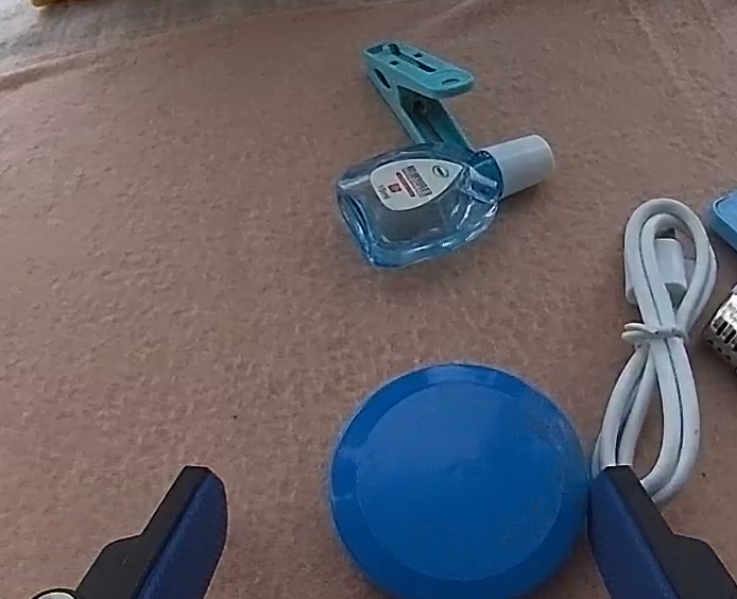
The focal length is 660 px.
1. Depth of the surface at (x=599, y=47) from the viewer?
About 198 millimeters from the camera.
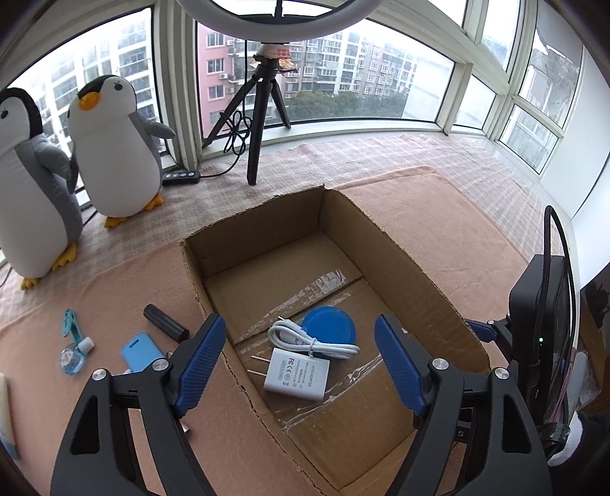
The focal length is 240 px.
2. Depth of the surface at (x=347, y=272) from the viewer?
About 254 millimeters from the camera.
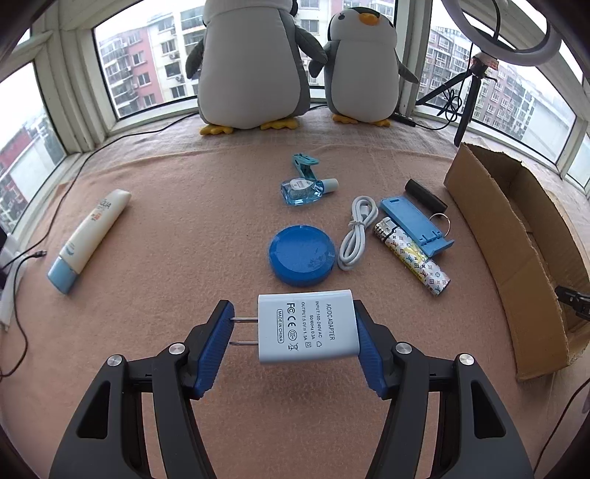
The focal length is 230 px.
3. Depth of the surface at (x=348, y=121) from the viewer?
About 321 millimeters from the camera.
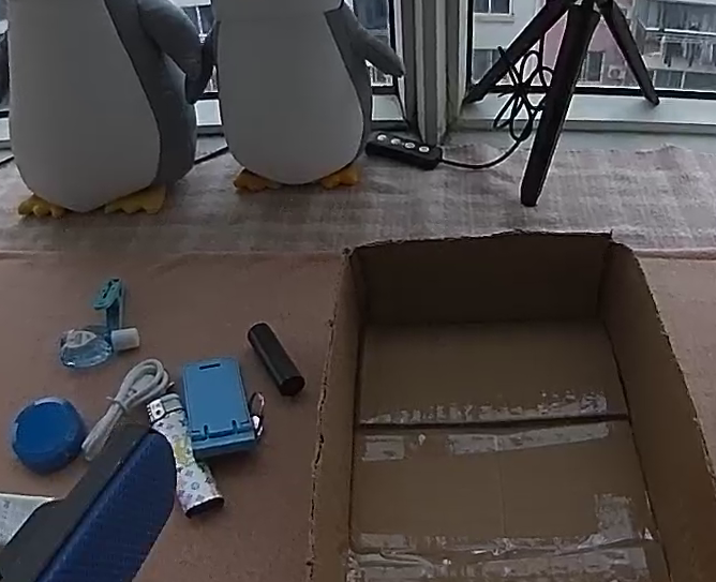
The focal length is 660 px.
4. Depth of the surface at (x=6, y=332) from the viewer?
About 445 millimeters from the camera.
